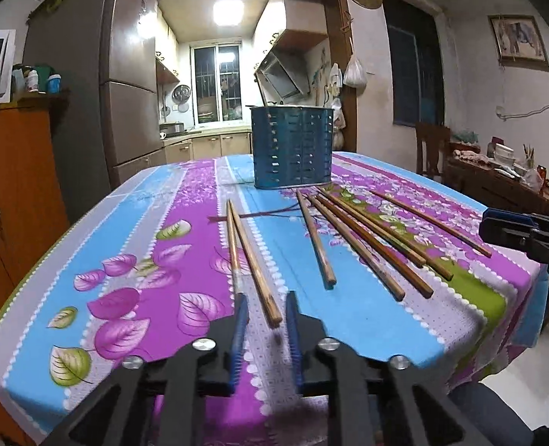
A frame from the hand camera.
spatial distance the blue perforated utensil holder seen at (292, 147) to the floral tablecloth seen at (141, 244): 27 centimetres
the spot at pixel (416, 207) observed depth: 32 centimetres
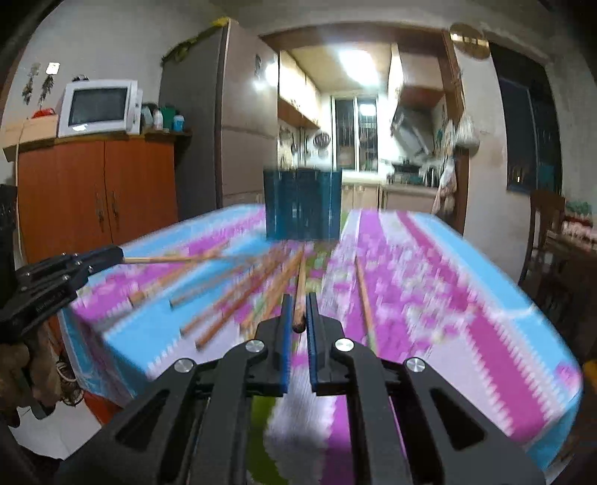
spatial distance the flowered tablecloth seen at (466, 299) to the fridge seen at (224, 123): 113 centimetres
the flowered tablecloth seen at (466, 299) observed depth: 21 centimetres
